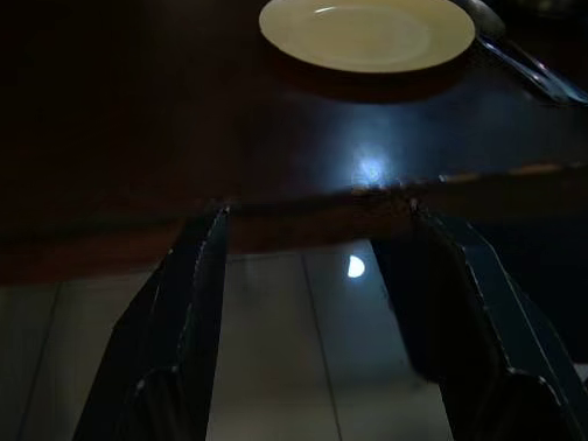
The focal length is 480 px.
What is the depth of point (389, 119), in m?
0.345
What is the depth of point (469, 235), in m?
0.088
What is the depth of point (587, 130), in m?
0.333
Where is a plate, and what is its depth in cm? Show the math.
Position in the image: (355, 26)
Endpoints: (260, 26), (473, 26)
Apparent span = 473 − 260 = 213 px
Real span ≈ 18.9 cm
Distance from the camera = focal length × real span / apparent span = 480 × 18.9 / 213 = 42.6 cm
